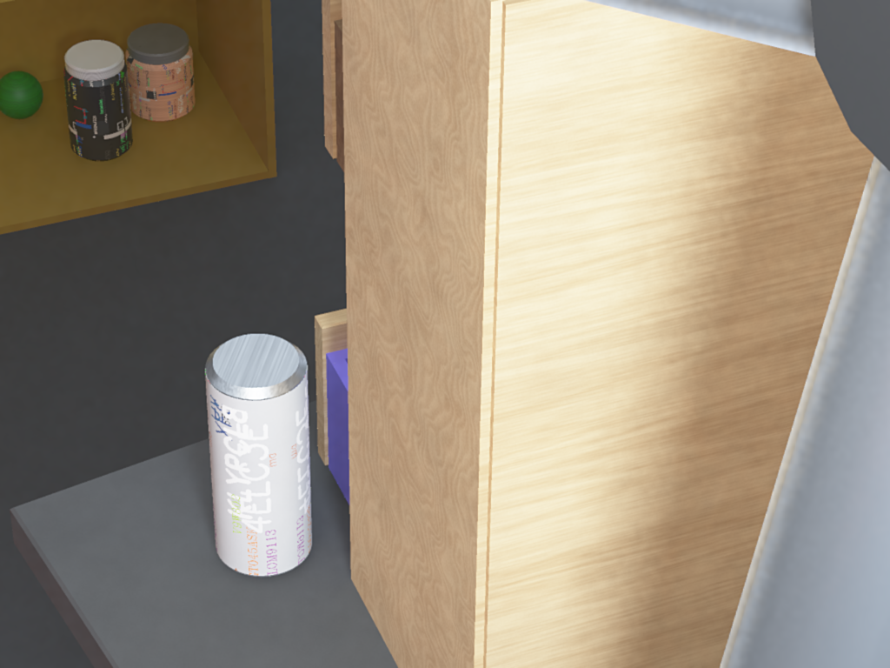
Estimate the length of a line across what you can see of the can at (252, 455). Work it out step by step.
Real size: about 5.2 cm
Endpoints: (210, 457), (308, 454)
Apparent size = sqrt((308 - 210)^2 + (457 - 454)^2) = 98 px
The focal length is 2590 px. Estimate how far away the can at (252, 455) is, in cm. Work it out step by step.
Distance = focal length * real size / apparent size = 2590 * 5.2 / 98 = 137.4 cm
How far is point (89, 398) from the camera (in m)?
2.66
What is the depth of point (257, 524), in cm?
138.3
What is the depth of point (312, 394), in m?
2.67
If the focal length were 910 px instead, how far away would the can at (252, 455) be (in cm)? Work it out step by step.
Distance = focal length * real size / apparent size = 910 * 5.2 / 98 = 48.3 cm
